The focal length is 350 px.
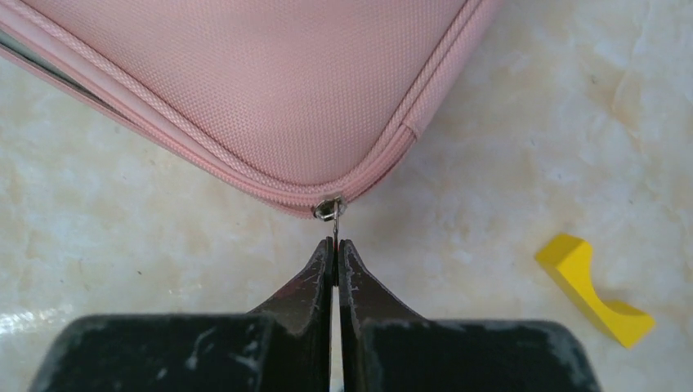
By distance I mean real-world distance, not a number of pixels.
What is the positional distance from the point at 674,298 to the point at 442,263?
170 millimetres

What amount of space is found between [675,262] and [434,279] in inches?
6.72

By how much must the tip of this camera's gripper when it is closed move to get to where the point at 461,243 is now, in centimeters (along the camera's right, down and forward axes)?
(8.0, 1.0, 8.5)

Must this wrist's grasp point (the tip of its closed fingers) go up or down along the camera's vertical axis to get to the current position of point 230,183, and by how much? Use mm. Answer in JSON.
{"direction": "up", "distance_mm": 26}

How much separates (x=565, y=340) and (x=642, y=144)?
0.889 feet

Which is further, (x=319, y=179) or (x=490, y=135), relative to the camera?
(x=490, y=135)

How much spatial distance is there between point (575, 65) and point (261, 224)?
8.90 inches

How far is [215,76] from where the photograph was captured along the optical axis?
0.412 feet

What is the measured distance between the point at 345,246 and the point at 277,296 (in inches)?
1.86

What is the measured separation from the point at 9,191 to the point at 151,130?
0.536 feet

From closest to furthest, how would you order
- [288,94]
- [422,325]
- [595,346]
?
[422,325]
[288,94]
[595,346]

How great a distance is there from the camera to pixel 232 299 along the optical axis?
0.23m

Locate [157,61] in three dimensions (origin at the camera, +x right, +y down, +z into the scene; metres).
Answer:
(-0.067, -0.049, 0.124)

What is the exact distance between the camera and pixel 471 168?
229 millimetres

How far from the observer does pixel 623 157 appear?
233 mm

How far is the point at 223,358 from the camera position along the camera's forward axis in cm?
3.1

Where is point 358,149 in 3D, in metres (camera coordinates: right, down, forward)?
(0.004, -0.018, 0.132)

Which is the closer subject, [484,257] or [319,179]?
[319,179]

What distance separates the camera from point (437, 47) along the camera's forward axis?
129 millimetres

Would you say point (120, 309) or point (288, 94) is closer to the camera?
point (288, 94)

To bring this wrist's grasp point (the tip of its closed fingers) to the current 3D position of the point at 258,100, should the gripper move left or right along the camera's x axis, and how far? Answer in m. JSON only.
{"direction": "left", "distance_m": 0.028}

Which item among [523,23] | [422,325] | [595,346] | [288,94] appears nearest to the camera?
[422,325]

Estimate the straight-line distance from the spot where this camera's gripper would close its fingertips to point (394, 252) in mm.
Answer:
92

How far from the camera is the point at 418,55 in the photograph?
0.418 ft

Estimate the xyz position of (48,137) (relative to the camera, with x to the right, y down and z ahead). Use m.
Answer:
(-0.183, -0.037, 0.214)

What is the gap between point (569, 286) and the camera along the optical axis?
21.9cm

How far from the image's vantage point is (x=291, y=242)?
0.23 meters
